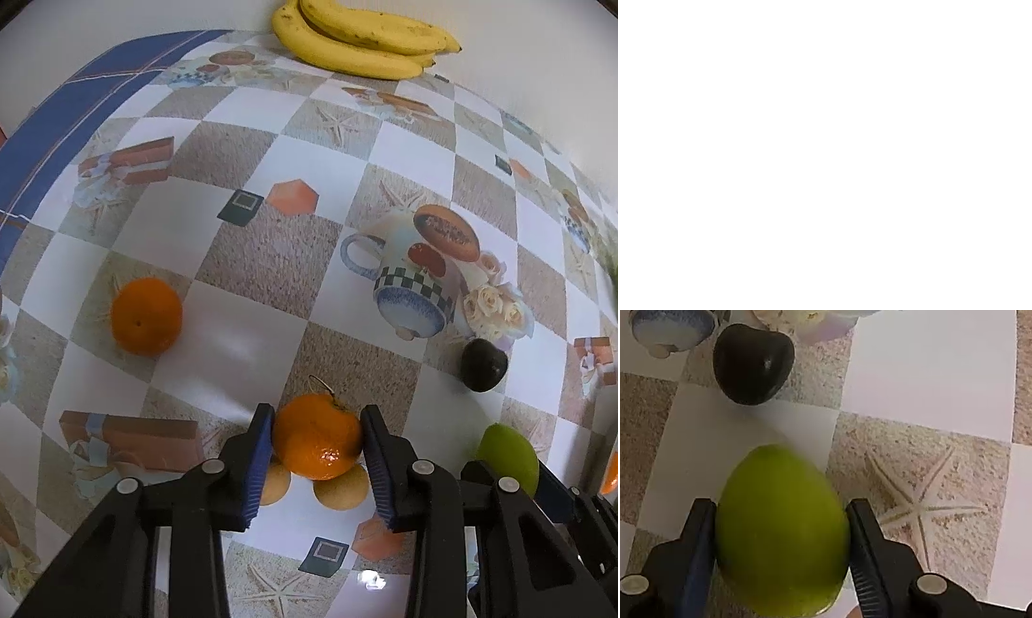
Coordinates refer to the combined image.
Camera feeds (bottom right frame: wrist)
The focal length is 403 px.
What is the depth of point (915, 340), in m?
0.147
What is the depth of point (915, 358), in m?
0.145
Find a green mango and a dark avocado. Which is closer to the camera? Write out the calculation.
Green mango: pixel (783, 534), depth: about 10.0 cm
Dark avocado: pixel (753, 364), depth: about 13.4 cm
Comparison: 10.0 < 13.4
Closer to the camera: green mango
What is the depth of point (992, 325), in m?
0.142
